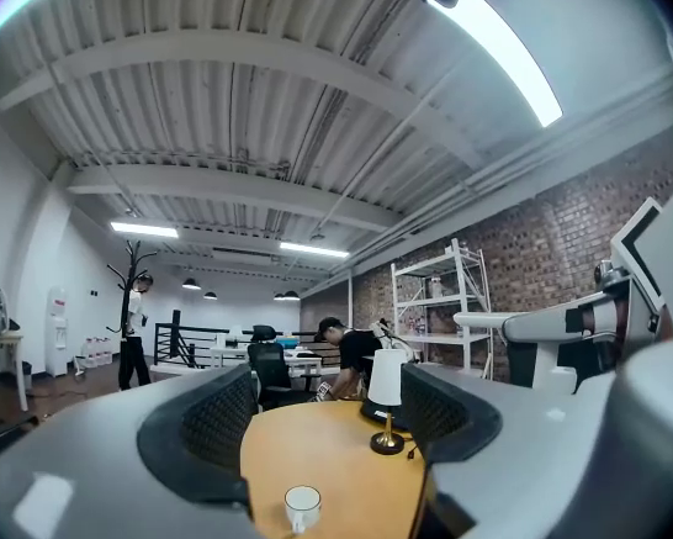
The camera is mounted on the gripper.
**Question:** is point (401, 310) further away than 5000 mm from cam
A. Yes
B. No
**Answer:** B

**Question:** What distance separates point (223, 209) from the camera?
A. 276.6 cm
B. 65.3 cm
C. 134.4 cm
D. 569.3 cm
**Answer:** A

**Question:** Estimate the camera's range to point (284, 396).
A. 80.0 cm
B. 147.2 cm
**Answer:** B

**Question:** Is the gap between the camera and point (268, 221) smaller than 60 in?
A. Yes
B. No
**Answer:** B

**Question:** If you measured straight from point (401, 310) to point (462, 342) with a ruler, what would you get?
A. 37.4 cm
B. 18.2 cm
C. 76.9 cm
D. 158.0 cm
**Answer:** D

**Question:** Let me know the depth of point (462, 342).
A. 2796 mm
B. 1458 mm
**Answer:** B

